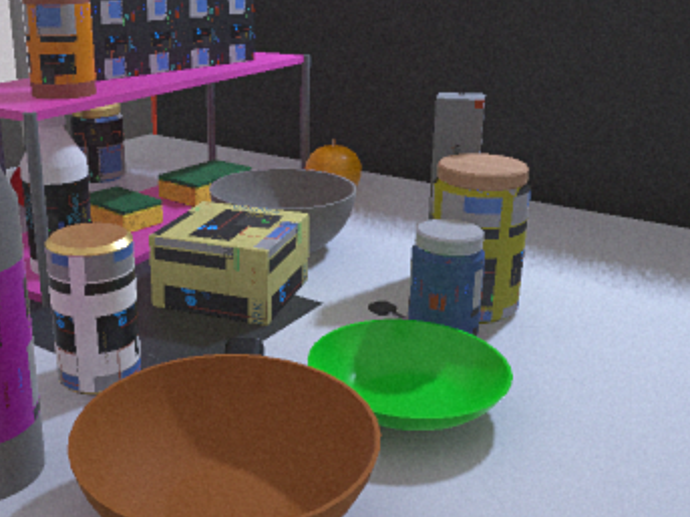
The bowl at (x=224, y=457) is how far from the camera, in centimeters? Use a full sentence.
The range from the camera to the bowl at (x=224, y=457) is 53.4 cm.
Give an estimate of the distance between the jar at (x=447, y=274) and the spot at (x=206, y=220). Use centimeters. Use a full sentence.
The estimated distance from the spot at (x=206, y=220) to the jar at (x=447, y=274) is 25.4 cm.
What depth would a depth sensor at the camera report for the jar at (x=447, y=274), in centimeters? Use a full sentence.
Measured from the camera, the jar at (x=447, y=274) is 66.2 cm away.
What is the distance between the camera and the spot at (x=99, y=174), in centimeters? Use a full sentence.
The camera sees the spot at (x=99, y=174) at a depth of 114.8 cm.
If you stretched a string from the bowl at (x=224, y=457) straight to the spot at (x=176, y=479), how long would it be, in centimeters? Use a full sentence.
The spot at (x=176, y=479) lies at a distance from the bowl at (x=224, y=457) of about 3.8 cm.
